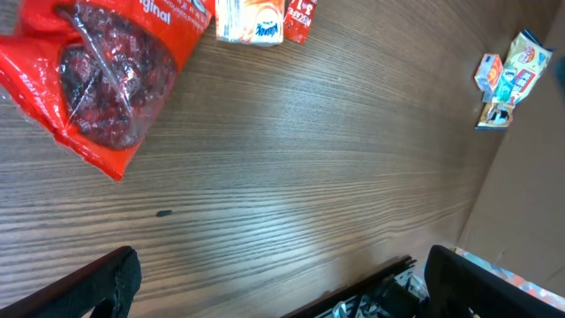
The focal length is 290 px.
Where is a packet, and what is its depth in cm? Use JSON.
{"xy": [248, 18], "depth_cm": 19.8}
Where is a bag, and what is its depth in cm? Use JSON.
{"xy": [94, 54], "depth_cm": 14.1}
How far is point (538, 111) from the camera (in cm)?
82.1
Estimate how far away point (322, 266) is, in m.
0.45
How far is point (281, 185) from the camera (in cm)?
32.8
